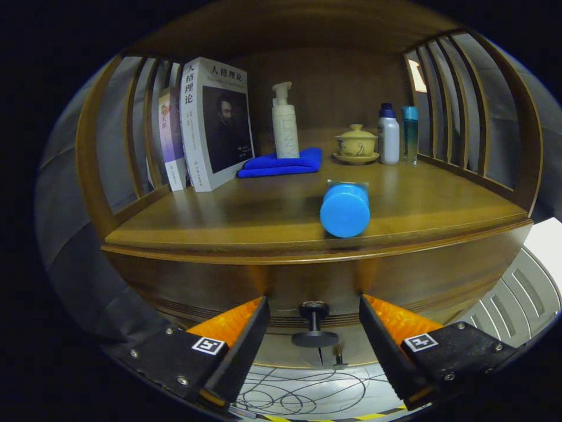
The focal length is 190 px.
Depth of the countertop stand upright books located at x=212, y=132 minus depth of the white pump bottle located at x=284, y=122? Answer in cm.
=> About -5 cm.
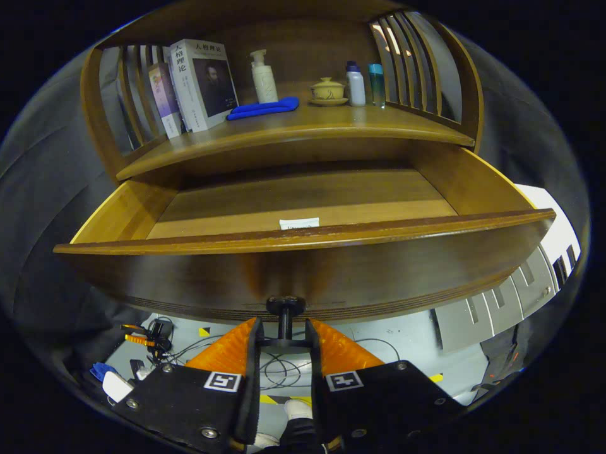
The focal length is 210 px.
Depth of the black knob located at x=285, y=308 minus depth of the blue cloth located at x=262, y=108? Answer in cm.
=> About -21 cm.
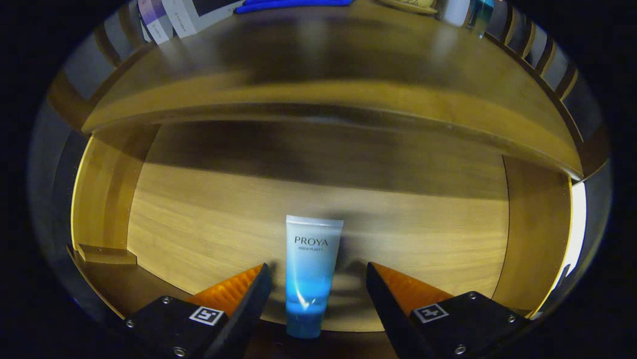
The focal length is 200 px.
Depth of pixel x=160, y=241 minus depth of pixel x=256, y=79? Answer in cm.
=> About 9 cm.
